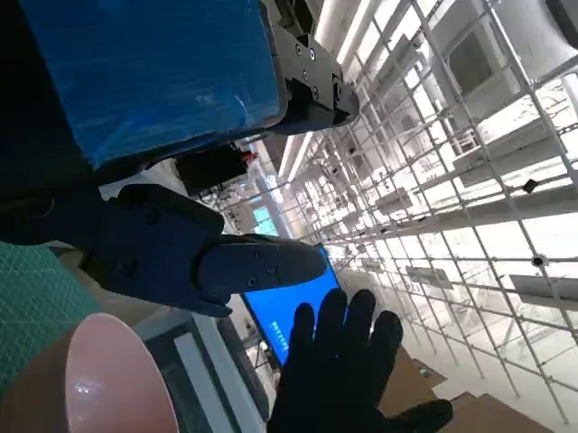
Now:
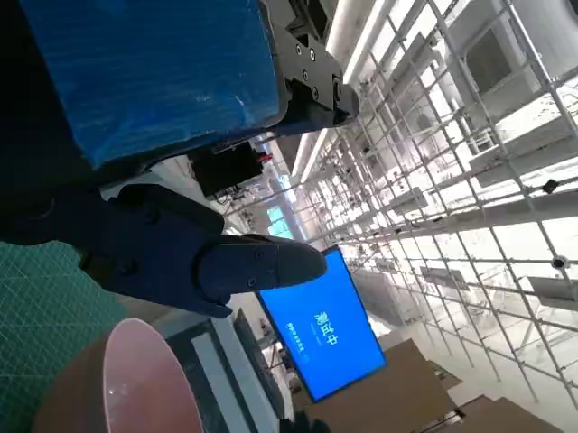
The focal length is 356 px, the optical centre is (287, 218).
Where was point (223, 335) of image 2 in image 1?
[206, 335]
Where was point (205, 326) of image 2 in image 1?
[188, 326]
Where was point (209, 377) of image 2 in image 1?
[193, 378]
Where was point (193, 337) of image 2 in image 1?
[176, 337]
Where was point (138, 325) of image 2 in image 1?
[110, 321]
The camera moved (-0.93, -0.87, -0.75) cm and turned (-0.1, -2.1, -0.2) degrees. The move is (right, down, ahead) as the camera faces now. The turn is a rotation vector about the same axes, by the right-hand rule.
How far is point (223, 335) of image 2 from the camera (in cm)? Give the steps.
Match in image 1: (206, 335)
Lens distortion: small
Corrected for the turn = (206, 335) rotated by (0.1, 2.1, 0.2) degrees = (219, 333)
Disparity in x = 219 − 223 = -4 px, too small to triangulate
Estimated depth ≈ 110.2 cm
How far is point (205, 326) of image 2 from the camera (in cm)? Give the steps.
Match in image 1: (188, 326)
Lens distortion: small
Corrected for the turn = (188, 326) rotated by (0.1, 2.1, 0.2) degrees = (202, 324)
Disparity in x = 202 − 205 = -3 px, too small to triangulate
Estimated depth ≈ 110.4 cm
